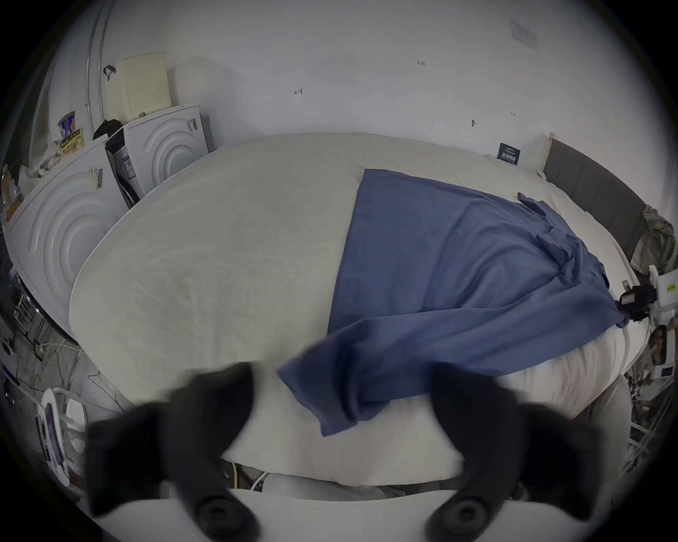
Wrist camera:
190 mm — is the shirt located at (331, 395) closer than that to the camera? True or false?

true

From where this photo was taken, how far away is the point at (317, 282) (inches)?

8.3 in

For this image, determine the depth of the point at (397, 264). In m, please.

0.225 m

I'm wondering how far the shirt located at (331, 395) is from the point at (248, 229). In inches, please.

10.0 in

